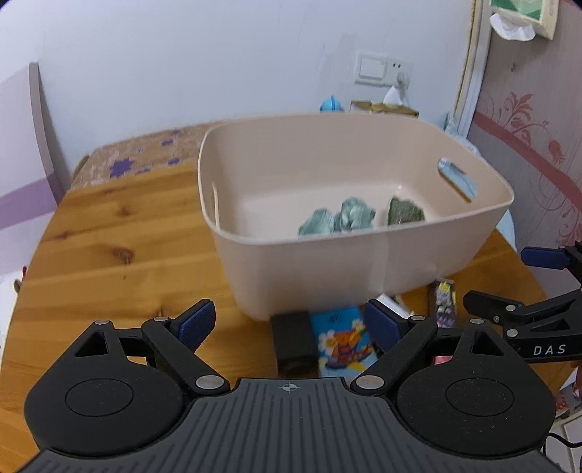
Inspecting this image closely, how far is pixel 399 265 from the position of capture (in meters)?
0.20

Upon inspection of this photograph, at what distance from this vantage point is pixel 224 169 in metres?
0.31

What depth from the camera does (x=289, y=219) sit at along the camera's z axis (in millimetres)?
340

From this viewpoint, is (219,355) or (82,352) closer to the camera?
(82,352)

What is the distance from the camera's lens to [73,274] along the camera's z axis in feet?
0.87

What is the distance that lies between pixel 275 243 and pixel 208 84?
544 millimetres

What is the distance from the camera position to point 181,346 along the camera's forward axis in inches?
3.01

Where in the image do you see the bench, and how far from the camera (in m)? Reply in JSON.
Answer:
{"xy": [109, 254], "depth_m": 0.292}

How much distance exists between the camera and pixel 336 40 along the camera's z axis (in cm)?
51.2

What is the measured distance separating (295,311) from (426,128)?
300 millimetres

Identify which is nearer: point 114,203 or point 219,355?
point 219,355

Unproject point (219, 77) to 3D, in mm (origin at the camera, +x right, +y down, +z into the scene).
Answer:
(-159, -364, 520)

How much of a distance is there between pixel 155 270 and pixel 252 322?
130 mm

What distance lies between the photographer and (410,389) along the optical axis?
5.4 centimetres

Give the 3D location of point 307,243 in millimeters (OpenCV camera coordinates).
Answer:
(10, 3, 153)

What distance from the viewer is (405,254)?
0.19m

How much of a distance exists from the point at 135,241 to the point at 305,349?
0.26m

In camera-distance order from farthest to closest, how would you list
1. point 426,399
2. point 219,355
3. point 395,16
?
point 395,16
point 219,355
point 426,399
